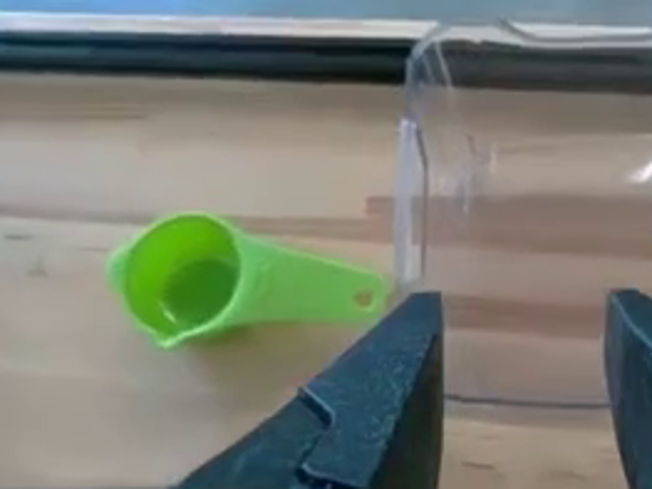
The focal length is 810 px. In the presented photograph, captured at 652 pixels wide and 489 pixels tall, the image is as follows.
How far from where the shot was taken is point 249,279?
412 mm

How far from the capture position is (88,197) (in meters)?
0.493

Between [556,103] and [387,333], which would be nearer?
[387,333]

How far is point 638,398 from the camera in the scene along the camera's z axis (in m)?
0.088

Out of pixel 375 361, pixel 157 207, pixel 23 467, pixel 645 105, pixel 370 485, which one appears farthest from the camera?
pixel 157 207

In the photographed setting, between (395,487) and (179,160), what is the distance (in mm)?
433

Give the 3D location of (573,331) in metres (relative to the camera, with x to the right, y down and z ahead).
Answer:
(0.124, 0.043, 0.392)

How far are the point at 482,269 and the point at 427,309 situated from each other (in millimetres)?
323

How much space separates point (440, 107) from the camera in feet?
1.188

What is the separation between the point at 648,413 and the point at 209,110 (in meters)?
0.431

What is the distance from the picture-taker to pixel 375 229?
439 mm

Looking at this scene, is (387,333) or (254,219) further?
(254,219)

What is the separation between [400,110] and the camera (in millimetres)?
458

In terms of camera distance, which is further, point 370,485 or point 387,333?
point 387,333

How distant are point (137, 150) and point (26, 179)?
0.227 feet

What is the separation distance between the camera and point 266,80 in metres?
0.489

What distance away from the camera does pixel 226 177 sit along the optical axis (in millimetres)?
474

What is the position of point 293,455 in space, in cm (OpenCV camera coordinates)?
(-0.2, 1.6, 6.5)

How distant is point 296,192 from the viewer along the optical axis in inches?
18.06

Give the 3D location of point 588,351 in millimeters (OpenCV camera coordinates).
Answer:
(130, 53, 387)

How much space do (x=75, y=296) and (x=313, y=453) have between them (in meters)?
0.430

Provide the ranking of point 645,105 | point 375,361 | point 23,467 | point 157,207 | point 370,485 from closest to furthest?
1. point 370,485
2. point 375,361
3. point 645,105
4. point 23,467
5. point 157,207

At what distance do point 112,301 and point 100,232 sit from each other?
0.043 m
